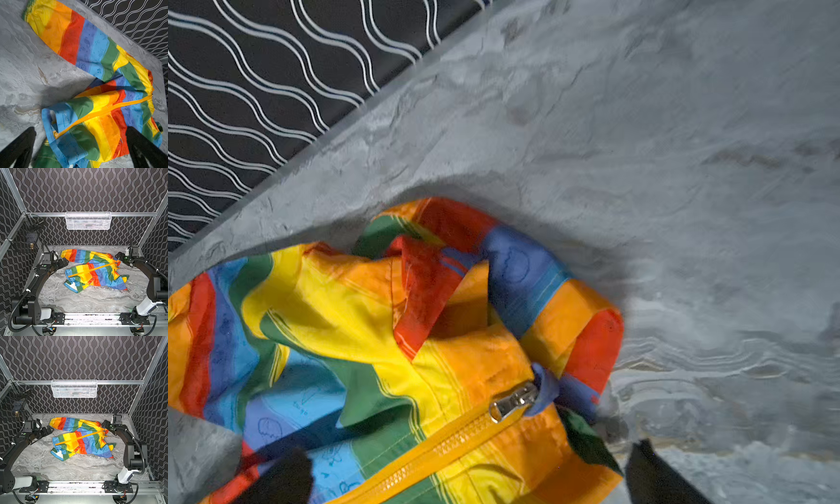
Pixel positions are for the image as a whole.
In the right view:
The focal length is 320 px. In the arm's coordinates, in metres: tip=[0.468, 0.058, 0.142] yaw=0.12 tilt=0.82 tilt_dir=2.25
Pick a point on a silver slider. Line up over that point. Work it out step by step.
Silver slider: pixel (513, 399)
Where the gripper would land: (551, 412)
Gap right in the picture ≈ -0.017 m
Gap up in the picture ≈ 0.006 m
Picture right, in the arm's axes = (cos(yaw), sin(yaw)) = (cos(0.12), sin(0.12)) = (0.993, 0.120)
Picture up, in the arm's axes = (-sin(yaw), cos(yaw)) = (-0.120, 0.993)
Move = gap right × picture right + gap up × picture up = -0.017 × (0.993, 0.120) + 0.006 × (-0.120, 0.993) = (-0.018, 0.004) m
New position = tip + move = (0.468, 0.058) + (-0.018, 0.004) = (0.450, 0.062) m
Distance to move = √((-0.018)² + 0.004²) = 0.018 m
Lined up before moving (within 0.02 m)? 0.018 < 0.02, so yes
